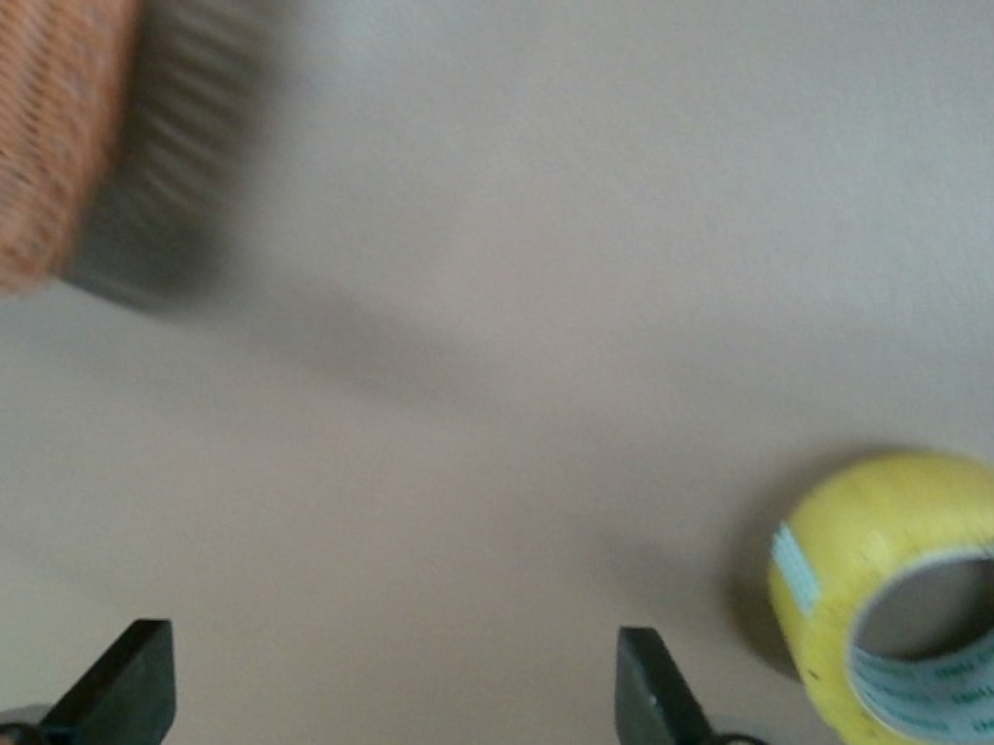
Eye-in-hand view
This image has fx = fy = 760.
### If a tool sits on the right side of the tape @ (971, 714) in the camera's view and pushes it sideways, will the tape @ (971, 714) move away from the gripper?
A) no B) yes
A) no

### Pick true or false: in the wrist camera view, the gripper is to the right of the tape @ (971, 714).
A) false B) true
A) false

